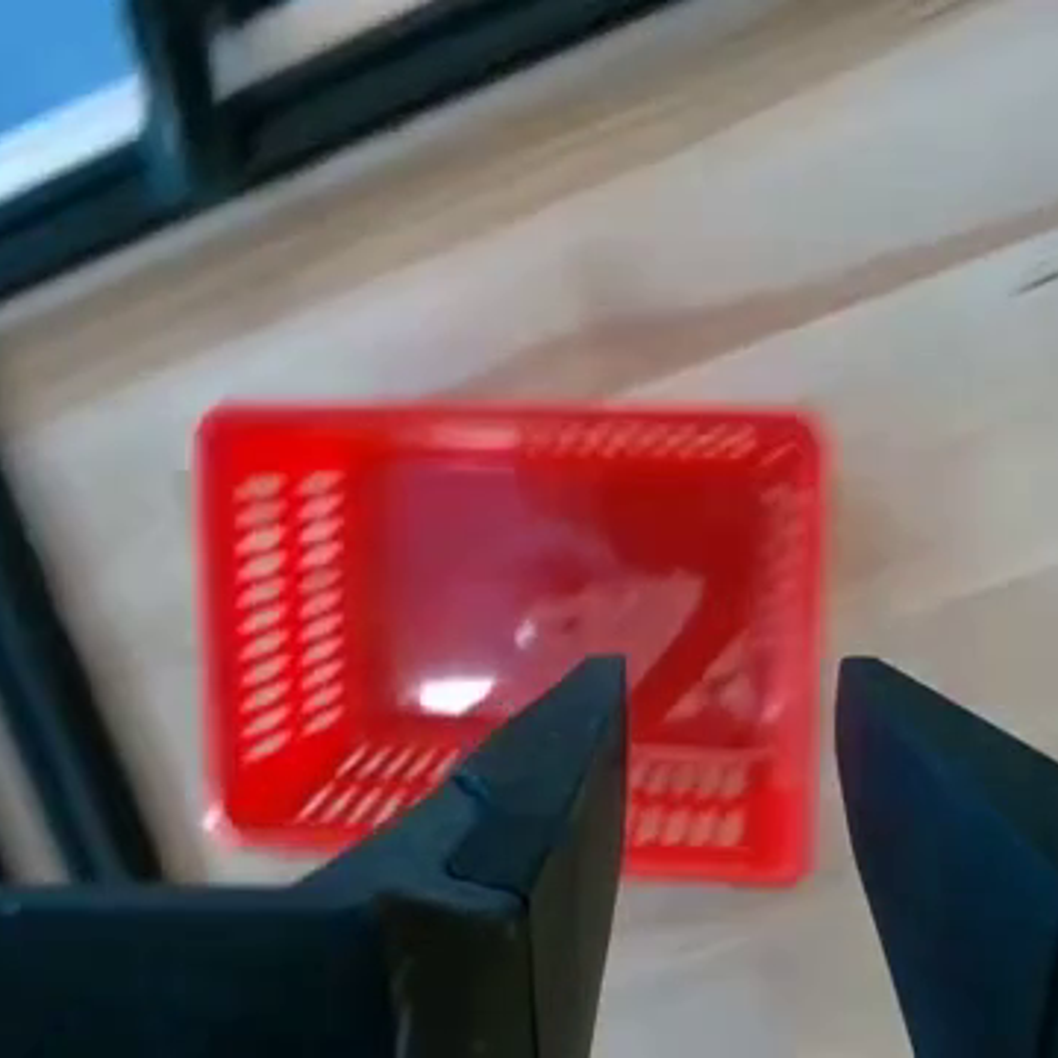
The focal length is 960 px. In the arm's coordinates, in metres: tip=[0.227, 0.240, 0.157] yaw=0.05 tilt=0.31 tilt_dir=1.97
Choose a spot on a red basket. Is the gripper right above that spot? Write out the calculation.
Red basket: at (462, 545)
Spot straight below the gripper: (764, 571)
Offset right in the image ≈ -0.091 m
Offset up in the image ≈ 0.008 m
Image right, in the arm's axes = (cos(yaw), sin(yaw)) = (cos(0.05), sin(0.05)) = (0.999, 0.050)
Image up, in the arm's axes = (-sin(yaw), cos(yaw)) = (-0.050, 0.999)
Move = offset right × image right + offset up × image up = -0.091 × (0.999, 0.050) + 0.008 × (-0.050, 0.999) = (-0.091, 0.003) m
Target = tip + move = (0.227, 0.240) + (-0.091, 0.003) = (0.136, 0.243) m
Distance to move = √((-0.091)² + 0.003²) = 0.091 m
Lined up (within 0.02 m)? 0.091 ≥ 0.02, so no
